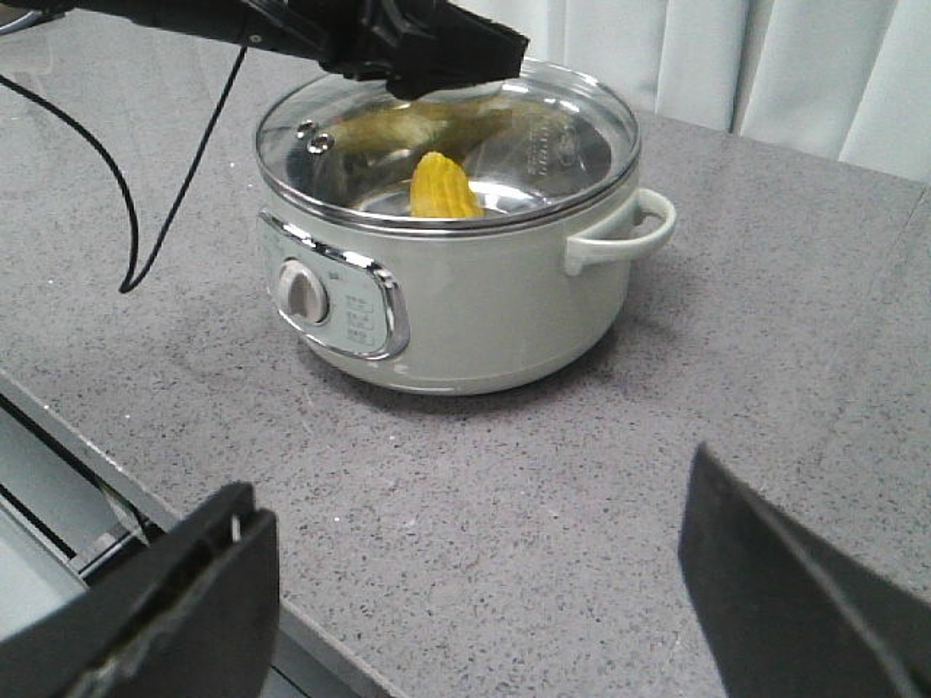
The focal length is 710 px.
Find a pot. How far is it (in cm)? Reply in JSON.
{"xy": [447, 306], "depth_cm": 38.9}
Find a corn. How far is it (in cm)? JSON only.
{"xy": [441, 195], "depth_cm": 47.6}
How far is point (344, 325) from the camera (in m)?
0.41
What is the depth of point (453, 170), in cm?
51.0
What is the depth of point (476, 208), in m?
0.47
